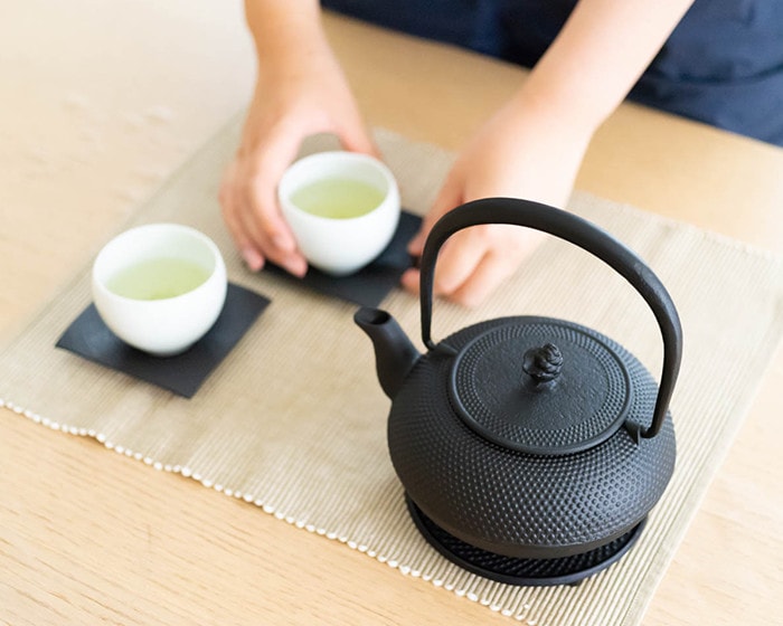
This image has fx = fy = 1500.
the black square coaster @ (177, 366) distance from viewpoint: 911 mm
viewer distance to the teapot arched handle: 701 mm
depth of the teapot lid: 759 mm
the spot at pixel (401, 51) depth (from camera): 1180 mm
